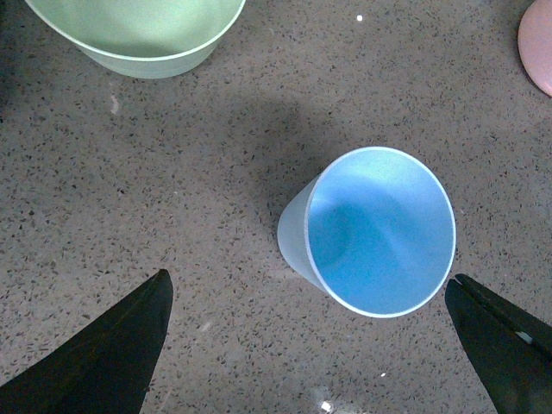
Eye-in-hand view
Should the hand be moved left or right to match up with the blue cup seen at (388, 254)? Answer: Right.
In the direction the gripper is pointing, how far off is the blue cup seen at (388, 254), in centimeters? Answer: ~8 cm.
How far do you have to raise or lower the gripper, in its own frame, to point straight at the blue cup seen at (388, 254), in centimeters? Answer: 5 cm down.
